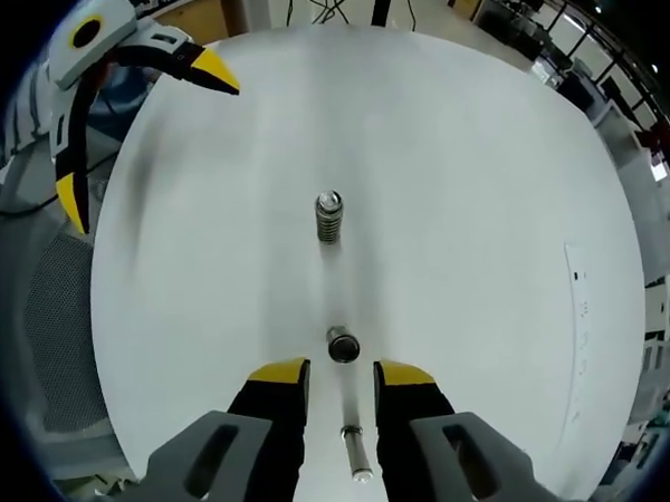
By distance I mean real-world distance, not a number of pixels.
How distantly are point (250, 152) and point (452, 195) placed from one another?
0.189 meters

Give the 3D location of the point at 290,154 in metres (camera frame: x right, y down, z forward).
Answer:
(-0.039, -0.086, 0.195)

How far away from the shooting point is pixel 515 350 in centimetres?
15.9

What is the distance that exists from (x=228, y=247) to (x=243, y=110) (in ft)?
0.504

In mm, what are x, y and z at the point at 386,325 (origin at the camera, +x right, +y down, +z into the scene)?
(38, 54, 163)

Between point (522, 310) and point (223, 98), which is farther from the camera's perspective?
point (223, 98)

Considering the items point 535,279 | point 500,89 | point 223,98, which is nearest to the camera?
point 535,279

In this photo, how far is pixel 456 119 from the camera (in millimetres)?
221

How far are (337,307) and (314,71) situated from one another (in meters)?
0.272

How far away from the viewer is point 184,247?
0.170 m

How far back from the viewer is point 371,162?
0.644ft

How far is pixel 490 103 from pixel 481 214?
215mm

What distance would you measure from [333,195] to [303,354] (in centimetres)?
10.9

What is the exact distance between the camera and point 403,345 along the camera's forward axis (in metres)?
0.159

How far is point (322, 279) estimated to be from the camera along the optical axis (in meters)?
0.169

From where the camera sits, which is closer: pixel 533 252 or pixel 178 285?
pixel 178 285

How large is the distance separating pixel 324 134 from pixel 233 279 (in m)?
0.151

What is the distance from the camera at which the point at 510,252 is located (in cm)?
18.3

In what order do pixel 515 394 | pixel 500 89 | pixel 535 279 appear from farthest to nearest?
pixel 500 89, pixel 535 279, pixel 515 394

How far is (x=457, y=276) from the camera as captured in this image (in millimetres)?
174

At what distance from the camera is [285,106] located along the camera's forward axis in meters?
0.211

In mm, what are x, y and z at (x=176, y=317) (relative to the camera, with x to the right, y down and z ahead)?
(-129, 53, 155)

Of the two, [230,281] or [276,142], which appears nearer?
[230,281]
